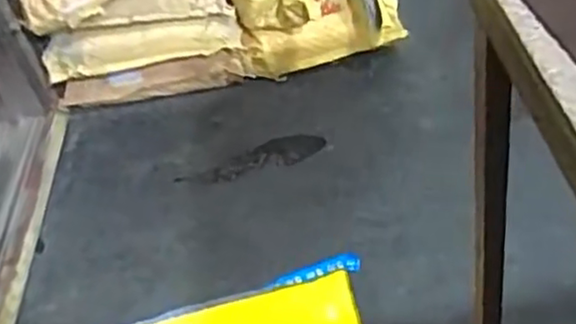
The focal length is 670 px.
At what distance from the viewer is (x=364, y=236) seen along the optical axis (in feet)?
4.23

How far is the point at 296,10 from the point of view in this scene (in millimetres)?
1587

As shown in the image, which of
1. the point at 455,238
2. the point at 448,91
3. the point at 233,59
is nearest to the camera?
the point at 455,238

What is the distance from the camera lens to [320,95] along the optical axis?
176.6 cm

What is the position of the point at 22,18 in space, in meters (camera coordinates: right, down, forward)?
(-0.601, -0.330, 1.592)

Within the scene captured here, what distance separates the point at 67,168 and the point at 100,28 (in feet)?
1.15

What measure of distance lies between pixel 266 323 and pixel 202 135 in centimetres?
68.5

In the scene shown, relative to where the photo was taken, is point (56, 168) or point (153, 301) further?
point (56, 168)

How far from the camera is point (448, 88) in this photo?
160.7 centimetres

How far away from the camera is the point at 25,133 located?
1792mm

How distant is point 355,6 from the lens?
1.67 meters

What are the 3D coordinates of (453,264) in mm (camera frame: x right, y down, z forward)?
(302, 187, 1195)

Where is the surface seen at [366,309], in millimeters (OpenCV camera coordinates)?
(141, 264, 1197)

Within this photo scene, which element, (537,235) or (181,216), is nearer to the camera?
(537,235)

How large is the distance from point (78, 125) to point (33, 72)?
17.6 cm

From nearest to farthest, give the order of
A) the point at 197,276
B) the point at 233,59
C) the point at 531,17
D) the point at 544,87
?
the point at 544,87 → the point at 531,17 → the point at 197,276 → the point at 233,59

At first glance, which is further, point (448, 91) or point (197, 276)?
point (448, 91)

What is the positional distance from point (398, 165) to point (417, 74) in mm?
323

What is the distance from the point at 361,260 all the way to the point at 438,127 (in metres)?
0.45

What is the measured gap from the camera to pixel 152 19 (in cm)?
166.7

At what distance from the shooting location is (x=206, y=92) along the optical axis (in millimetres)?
1808

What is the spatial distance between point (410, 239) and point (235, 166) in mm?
487

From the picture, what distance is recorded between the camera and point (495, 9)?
1.420 ft
